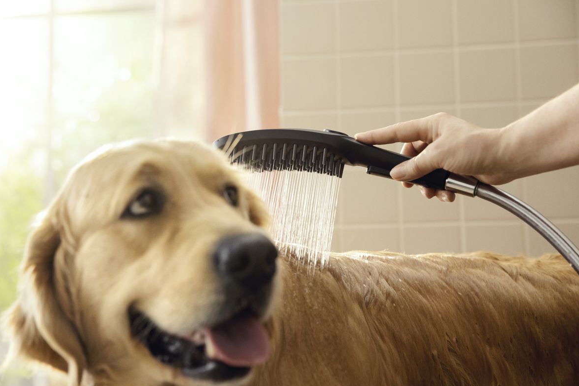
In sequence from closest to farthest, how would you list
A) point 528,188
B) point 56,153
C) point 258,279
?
point 258,279 < point 528,188 < point 56,153

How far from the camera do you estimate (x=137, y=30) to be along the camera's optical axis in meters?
2.71

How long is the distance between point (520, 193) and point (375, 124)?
0.56 metres

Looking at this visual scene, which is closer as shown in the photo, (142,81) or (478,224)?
(478,224)

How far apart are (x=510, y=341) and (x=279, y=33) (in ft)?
4.72

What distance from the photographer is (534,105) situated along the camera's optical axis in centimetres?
187

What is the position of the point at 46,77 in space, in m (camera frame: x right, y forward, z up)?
(-1.15, 2.50, 0.55)

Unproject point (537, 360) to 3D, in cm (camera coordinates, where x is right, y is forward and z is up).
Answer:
(46, 99, -31)

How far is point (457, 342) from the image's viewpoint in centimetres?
91

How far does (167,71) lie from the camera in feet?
6.94

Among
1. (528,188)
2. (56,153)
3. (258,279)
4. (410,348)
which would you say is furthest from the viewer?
(56,153)

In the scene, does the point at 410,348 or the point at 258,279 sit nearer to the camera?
the point at 258,279

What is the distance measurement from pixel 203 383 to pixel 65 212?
0.31 m

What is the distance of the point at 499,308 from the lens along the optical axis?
975 millimetres

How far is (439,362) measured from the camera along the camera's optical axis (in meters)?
0.88

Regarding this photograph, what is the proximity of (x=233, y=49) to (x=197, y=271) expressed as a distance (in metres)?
1.64

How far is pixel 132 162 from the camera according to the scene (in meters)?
0.72

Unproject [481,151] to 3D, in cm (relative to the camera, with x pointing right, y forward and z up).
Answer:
(33, 91, 7)

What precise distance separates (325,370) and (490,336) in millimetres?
377

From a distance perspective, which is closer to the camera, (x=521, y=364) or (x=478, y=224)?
(x=521, y=364)

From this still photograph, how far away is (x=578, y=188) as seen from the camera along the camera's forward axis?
5.98 ft

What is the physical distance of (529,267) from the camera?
1.11 metres

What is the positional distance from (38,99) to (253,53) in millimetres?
1378
